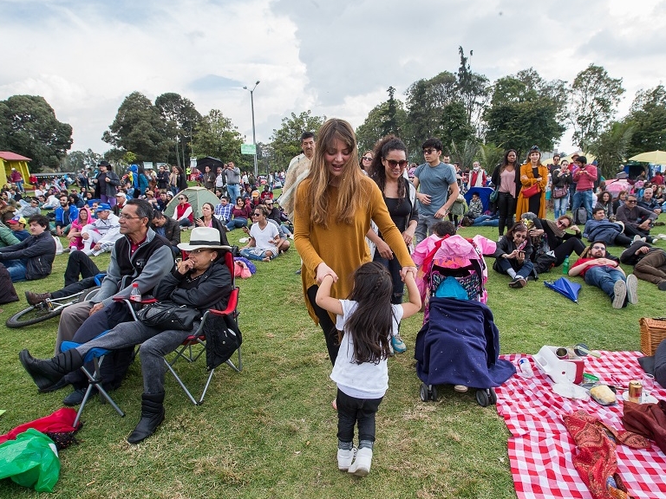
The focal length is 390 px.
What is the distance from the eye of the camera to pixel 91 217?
11.7 metres

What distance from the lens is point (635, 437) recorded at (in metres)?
2.73

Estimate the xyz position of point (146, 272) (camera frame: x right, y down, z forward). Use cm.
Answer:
(-184, 23, 395)

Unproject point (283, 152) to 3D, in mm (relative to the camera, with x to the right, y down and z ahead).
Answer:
(-4535, -8960, 35982)

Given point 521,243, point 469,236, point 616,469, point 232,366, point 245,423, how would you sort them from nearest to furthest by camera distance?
point 616,469
point 245,423
point 232,366
point 521,243
point 469,236

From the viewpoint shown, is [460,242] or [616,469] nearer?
[616,469]

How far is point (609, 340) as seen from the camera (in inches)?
174

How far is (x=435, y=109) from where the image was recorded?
166 ft

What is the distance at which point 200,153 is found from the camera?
4336cm

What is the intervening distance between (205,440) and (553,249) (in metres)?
6.72

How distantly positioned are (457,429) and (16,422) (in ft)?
12.3

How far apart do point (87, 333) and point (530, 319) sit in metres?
5.14

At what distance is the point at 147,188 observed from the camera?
1754 cm

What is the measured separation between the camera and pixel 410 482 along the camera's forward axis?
256 cm

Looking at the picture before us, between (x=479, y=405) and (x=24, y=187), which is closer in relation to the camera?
(x=479, y=405)

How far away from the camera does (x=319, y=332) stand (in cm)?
493

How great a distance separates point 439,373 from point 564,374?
4.05 feet

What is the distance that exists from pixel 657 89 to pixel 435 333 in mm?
46675

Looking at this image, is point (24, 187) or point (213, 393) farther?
point (24, 187)

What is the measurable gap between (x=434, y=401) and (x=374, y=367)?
1.31 m

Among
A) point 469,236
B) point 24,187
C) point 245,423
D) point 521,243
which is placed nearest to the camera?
point 245,423

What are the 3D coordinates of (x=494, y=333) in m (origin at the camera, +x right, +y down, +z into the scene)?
(1.52, 0.79, 3.55)

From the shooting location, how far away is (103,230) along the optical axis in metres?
10.0
